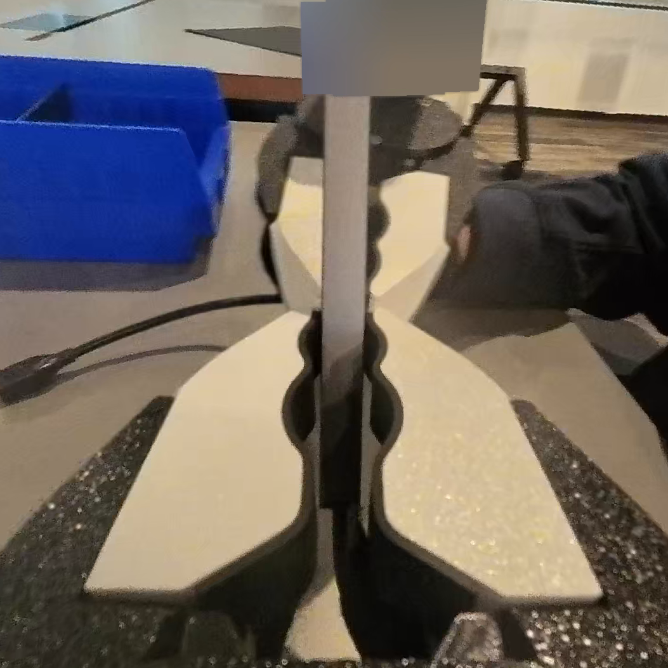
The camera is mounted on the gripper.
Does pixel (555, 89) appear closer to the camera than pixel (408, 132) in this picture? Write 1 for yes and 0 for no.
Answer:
0
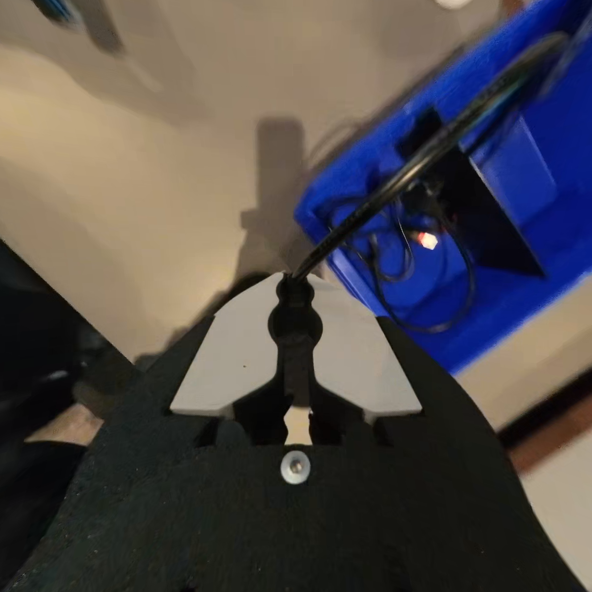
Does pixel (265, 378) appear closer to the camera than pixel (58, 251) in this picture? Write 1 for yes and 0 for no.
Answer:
1
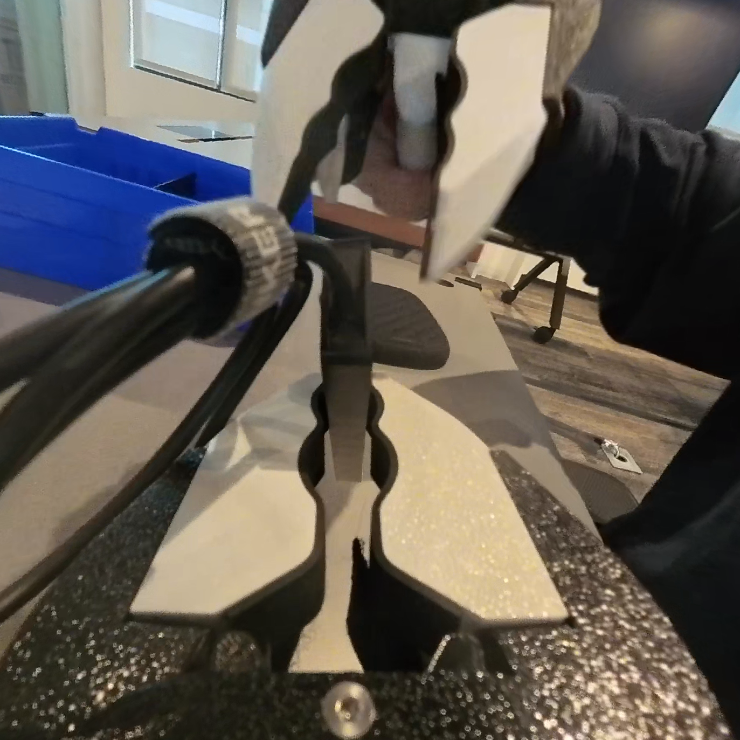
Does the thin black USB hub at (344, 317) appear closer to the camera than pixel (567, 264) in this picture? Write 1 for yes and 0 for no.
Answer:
1
